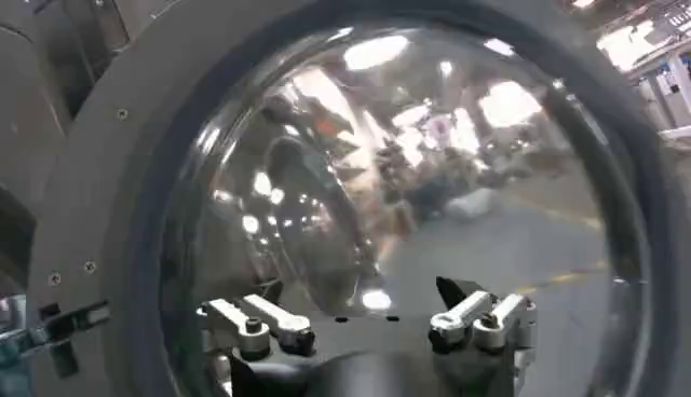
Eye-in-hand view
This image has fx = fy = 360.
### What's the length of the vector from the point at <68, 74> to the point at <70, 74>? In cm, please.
Just about 0.3 cm.

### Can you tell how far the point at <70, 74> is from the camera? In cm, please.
Roughly 38.2 cm.

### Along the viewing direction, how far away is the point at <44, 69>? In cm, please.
Depth: 35.5 cm.

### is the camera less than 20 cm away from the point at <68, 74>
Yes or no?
No

